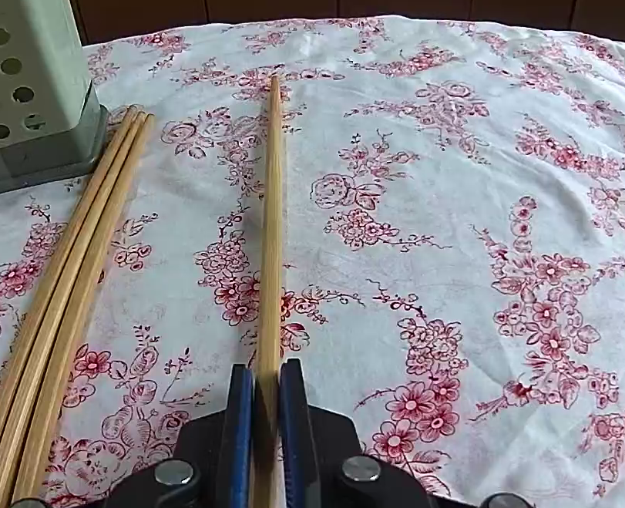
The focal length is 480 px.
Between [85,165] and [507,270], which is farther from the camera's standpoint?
[85,165]

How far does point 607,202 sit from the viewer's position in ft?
0.620

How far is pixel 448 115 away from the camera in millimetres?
230

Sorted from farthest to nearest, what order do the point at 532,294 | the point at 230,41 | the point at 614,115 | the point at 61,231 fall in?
the point at 230,41
the point at 614,115
the point at 61,231
the point at 532,294

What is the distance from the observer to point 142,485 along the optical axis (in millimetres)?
71

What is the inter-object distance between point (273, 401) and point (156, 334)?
46 millimetres

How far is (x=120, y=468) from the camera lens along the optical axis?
0.115 metres

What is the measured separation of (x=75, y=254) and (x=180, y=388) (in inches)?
2.65

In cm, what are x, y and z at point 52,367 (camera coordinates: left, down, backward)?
(8.0, 3.5, -12.9)

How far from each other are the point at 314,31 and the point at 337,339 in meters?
0.225

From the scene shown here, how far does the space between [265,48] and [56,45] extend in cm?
14.4

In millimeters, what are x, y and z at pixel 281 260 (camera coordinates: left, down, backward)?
(11, 2, -164)

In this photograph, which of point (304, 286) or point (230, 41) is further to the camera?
point (230, 41)

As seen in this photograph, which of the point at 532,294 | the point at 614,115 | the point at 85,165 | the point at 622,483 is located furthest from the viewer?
the point at 614,115

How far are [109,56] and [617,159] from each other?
316 mm

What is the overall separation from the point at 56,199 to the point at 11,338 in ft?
0.236

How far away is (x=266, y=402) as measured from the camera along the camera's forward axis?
0.407 ft

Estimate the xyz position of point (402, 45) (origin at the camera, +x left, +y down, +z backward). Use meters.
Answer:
(-0.060, -0.135, -0.284)

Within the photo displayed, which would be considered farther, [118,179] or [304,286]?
[118,179]

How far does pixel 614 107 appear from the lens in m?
0.247

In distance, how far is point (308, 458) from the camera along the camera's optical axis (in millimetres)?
84

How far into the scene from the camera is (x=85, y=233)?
165 mm

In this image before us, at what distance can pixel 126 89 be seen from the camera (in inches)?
9.77
